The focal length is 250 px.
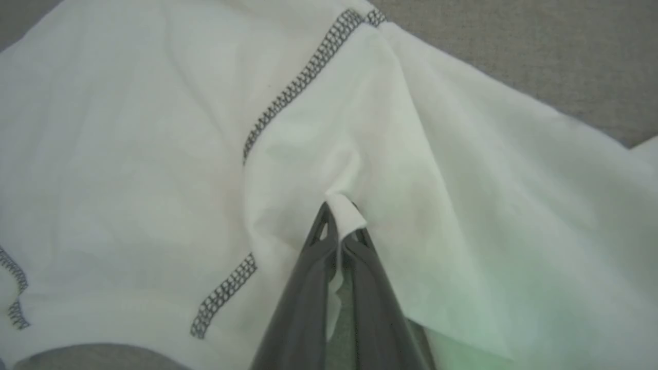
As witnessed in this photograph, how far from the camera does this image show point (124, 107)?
0.170m

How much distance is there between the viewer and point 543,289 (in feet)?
0.341

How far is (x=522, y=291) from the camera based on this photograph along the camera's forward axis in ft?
0.340

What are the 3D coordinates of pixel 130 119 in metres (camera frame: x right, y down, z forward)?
(-0.133, -0.043, 0.167)

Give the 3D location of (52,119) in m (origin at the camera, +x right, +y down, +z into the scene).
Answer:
(-0.199, -0.046, 0.174)

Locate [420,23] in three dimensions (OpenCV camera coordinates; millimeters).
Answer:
(49, -86, 134)

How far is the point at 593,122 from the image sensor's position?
4.14 inches

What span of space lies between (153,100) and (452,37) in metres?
0.187

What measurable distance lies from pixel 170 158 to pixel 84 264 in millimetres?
81

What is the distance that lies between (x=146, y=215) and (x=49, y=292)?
7.6 centimetres

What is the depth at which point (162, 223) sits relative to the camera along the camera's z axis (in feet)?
0.474

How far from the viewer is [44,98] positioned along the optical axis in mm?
162

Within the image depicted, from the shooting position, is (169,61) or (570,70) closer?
(570,70)

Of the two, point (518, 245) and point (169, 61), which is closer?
point (518, 245)

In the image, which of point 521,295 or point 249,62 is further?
point 249,62

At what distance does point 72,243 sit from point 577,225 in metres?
0.266

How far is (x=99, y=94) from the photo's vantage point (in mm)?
174

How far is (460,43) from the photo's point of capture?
12.7 cm

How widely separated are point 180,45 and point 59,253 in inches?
5.89

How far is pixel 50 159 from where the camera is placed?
0.539ft

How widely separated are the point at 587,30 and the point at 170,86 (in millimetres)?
243
